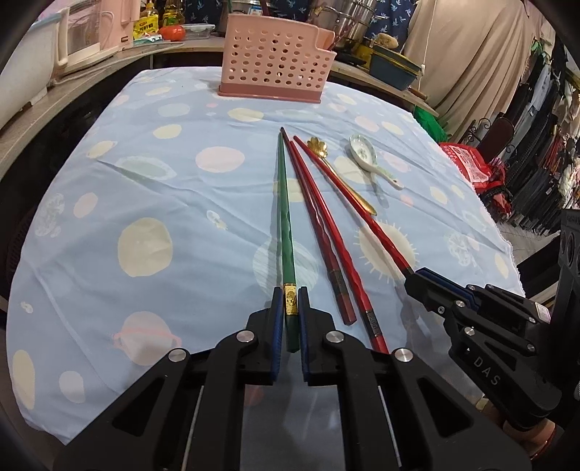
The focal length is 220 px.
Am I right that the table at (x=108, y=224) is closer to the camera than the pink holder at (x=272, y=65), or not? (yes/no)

yes

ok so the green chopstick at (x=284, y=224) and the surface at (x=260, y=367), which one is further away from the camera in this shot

Farther: the green chopstick at (x=284, y=224)

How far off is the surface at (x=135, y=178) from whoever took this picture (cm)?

Approximately 16.5 cm.

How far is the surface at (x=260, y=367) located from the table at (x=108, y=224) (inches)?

6.3 in or so.

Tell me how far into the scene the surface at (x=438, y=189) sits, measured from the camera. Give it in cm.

Estimated at 28.5 cm.

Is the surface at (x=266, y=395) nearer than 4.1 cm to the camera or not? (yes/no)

no

